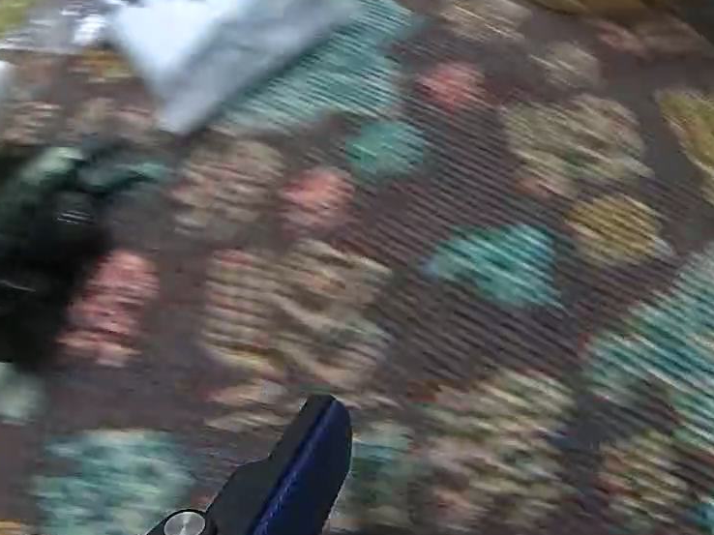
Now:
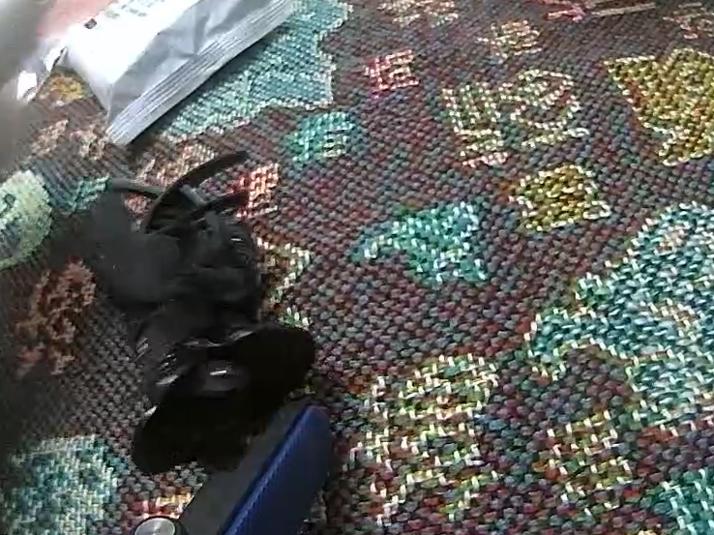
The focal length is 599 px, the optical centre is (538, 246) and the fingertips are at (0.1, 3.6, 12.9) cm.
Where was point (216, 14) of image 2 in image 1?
[273, 7]
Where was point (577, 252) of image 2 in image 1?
[633, 283]
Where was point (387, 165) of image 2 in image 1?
[453, 183]
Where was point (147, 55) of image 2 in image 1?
[200, 42]
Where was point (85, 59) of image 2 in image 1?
[131, 38]
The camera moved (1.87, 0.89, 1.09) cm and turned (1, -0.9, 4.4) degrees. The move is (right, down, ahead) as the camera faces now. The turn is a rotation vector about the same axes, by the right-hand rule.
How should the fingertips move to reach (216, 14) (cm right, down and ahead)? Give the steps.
Same point in image 1: (273, 7)
Lens distortion: too large to triangulate
Depth by eye ≈ 19.1 cm
Right of the camera ≈ -12.2 cm
Down from the camera ≈ -8.8 cm
From the fingertips = (right, down, depth) - fingertips = (-12.2, -8.8, 19.1) - (0.1, 3.6, 12.9) = (-12.3, -12.4, 6.2) cm
Between the fingers? no
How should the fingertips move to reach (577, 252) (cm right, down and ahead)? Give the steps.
Same point in image 1: (633, 283)
Lens distortion: small
Without the rotation = (633, 283) rotated by (-1, 0.9, -4.4) degrees = (646, 286)
Shift in x = 646 - 577 = 69 px
Pixels from centre = 646 - 538 = 108 px
Depth = (focal length · move right - pixels from centre · move ahead) / shift = (599 · 1.87 - 108 · 1.09) / 69 = (1120.13 - 117.72) / 69 = 1002.41 / 69 = 14.5 cm
Right of the camera = (x - centre x) · depth / focal length = (577 - 538) · 14.5 / 599 = 0.9 cm
Down from the camera = (y - centre y) · depth / focal length = (252 - 246) · 14.5 / 599 = 0.1 cm
From the fingertips = (right, down, depth) - fingertips = (0.9, 0.1, 14.5) - (0.1, 3.6, 12.9) = (0.8, -3.5, 1.6) cm
Between the fingers? no
